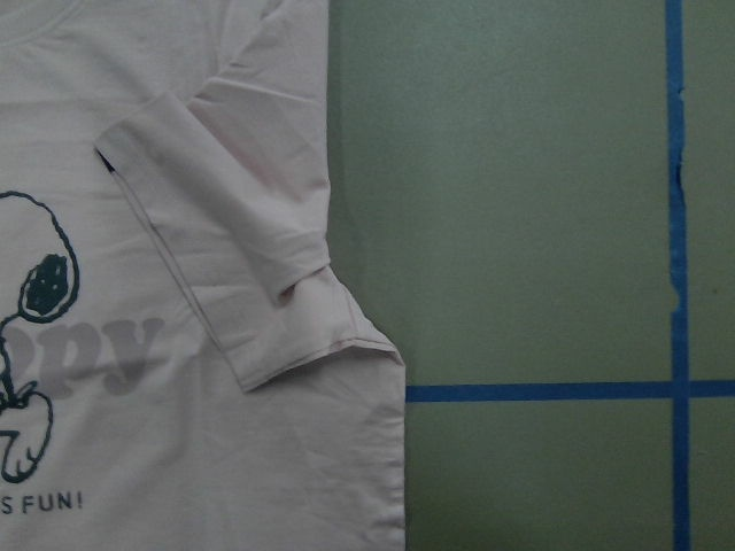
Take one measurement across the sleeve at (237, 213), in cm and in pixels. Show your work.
Real size ≈ 18.0 cm
Endpoints: (212, 77), (268, 378)
Size in the image = √((268 - 212)² + (378 - 77)²) = 306 px
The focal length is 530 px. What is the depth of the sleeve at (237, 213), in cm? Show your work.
Depth = focal length × real size / size in the image = 530 × 18.0 / 306 = 31.2 cm
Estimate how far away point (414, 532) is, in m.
0.307
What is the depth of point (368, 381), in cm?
30.6
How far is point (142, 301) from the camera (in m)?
0.309
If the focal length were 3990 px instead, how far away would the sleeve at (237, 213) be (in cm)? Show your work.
Depth = focal length × real size / size in the image = 3990 × 18.0 / 306 = 234.7 cm
